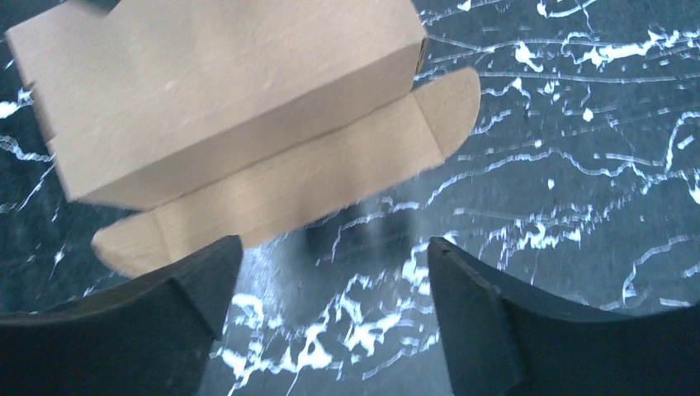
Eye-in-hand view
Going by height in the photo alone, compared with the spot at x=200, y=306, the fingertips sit higher.
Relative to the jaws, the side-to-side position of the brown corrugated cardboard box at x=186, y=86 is 66 millimetres to the left.
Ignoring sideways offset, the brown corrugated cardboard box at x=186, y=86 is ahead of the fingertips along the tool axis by 63 millimetres.
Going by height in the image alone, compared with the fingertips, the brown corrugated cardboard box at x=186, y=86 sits higher.
